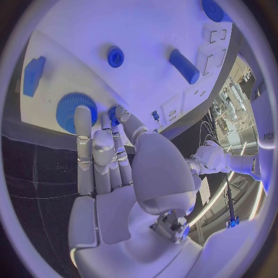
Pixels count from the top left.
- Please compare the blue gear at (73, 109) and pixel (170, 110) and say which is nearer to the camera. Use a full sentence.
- Out of the blue gear at (73, 109) and pixel (170, 110), closest to the camera is the blue gear at (73, 109).
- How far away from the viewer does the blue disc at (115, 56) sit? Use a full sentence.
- Measured from the camera, the blue disc at (115, 56) is 0.046 metres away.
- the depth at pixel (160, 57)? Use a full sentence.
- Looking through the camera, pixel (160, 57) is about 0.072 metres away.
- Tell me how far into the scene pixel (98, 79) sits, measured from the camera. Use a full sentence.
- Looking through the camera, pixel (98, 79) is about 0.076 metres away.
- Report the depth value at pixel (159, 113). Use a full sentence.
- Measured from the camera, pixel (159, 113) is 0.200 metres away.
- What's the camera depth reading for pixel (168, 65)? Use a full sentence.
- In this image, the depth of pixel (168, 65) is roughly 0.083 metres.
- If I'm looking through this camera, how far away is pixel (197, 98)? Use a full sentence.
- Measured from the camera, pixel (197, 98) is 0.201 metres away.
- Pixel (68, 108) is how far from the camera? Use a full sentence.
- Pixel (68, 108) has a depth from the camera of 0.071 metres.
